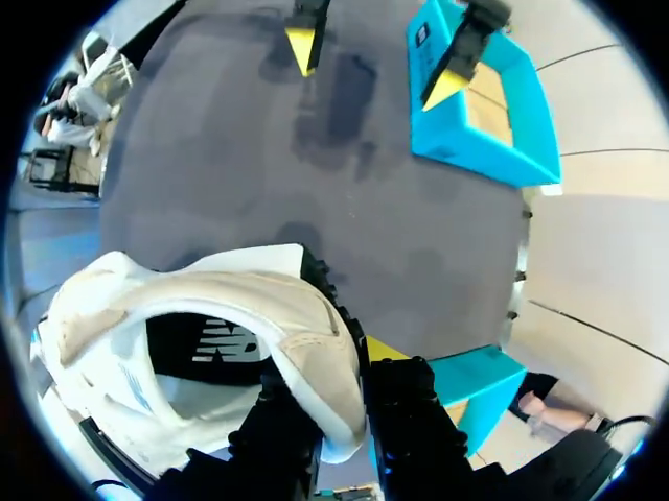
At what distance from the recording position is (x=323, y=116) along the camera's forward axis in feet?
0.990

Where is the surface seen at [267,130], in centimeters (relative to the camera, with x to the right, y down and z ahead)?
(-12.9, -19.8, 28.9)

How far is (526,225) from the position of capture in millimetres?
1403

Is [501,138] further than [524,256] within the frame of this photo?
No

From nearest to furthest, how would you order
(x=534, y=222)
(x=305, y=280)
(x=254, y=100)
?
1. (x=305, y=280)
2. (x=254, y=100)
3. (x=534, y=222)

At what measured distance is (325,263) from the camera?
1.111 ft

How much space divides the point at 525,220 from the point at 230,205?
202.3cm

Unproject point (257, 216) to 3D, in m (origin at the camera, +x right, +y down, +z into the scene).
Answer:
(-0.138, -0.061, 0.309)

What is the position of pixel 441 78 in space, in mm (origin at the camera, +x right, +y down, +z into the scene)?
(60, -116, 99)

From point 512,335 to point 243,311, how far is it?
206.6 cm

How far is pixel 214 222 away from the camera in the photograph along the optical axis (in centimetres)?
29.5

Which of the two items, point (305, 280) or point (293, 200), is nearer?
point (305, 280)

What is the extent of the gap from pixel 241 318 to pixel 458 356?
50.7 cm

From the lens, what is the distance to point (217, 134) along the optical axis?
27.1 centimetres

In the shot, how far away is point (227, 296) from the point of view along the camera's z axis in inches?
2.88

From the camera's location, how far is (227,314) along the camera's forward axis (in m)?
0.070

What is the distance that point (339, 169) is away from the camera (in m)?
0.322

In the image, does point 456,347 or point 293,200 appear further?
point 456,347

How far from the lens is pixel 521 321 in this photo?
4.392 ft

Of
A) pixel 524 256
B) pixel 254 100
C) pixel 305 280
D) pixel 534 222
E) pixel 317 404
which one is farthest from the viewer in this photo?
pixel 524 256

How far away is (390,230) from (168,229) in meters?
0.378

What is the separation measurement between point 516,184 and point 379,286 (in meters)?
0.390

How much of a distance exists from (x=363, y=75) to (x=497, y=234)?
0.425 metres
